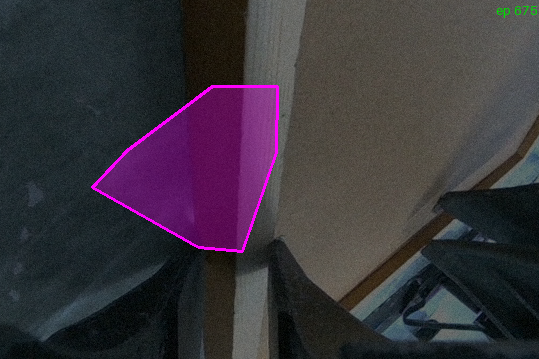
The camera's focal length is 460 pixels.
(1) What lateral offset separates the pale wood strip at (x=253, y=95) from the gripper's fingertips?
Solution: Right: 0.6 centimeters.
